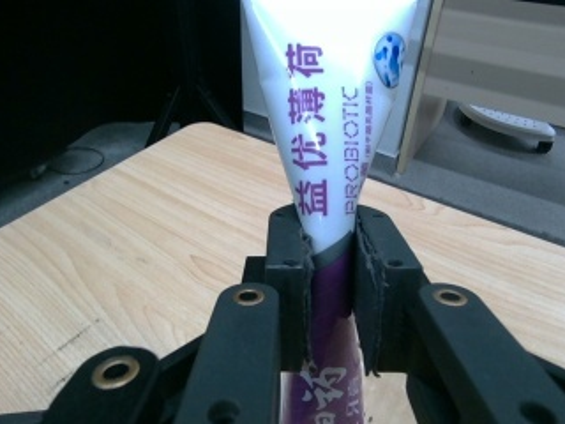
Q1. Please verify whether the lens is less than 20 centimetres from the point at (186, 168).
A1. no

Q2. Please verify whether the lens is less than 18 centimetres from the point at (13, 348).
A2. no

Q3. Please verify whether the lens is less than 200 centimetres from the point at (225, 37).
A3. yes

Q4. Please verify whether the lens is less than 100 centimetres from the point at (421, 138).
A4. no

Q5. Please verify whether the lens is less than 2.5 centimetres from the point at (493, 329).
A5. no

Q6. Please verify whether the lens is less than 230 centimetres from the point at (414, 75).
A6. yes

Q7. Give me the depth of the point at (348, 363). (in centimeters) Number only.
A7. 10

Q8. What distance is there between the point at (348, 363) and the point at (421, 138)? (in centimeters) Number only.
A8. 154

